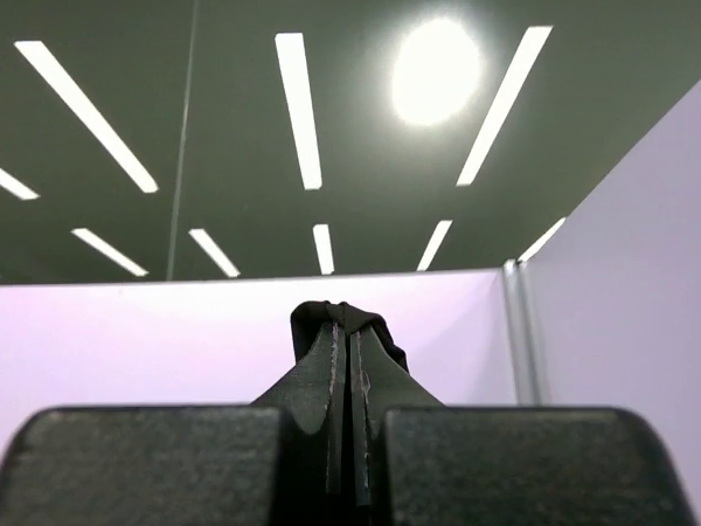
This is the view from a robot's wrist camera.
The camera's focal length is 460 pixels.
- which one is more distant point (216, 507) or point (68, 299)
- point (68, 299)
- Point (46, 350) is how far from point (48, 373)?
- 3.1 centimetres
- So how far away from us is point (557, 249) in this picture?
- 45.3 centimetres
